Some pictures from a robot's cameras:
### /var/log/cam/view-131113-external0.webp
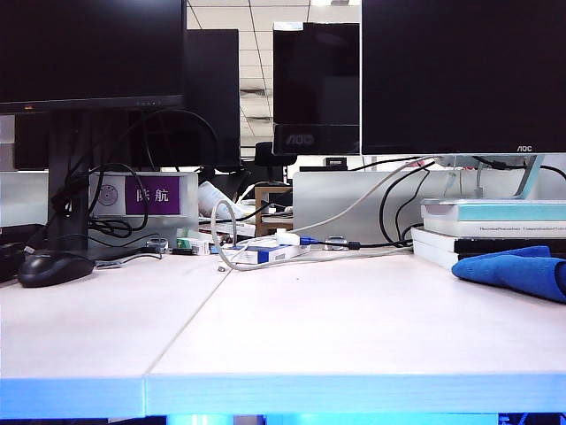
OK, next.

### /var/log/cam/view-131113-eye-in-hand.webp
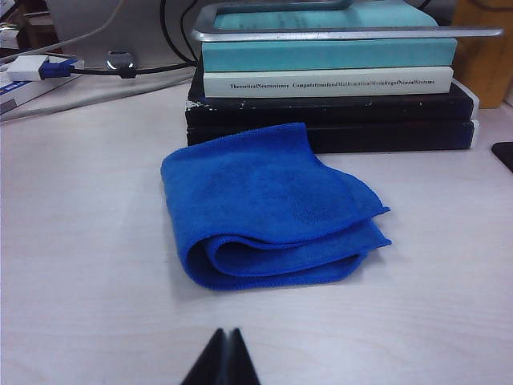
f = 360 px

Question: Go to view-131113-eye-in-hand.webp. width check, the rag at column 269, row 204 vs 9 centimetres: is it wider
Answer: yes

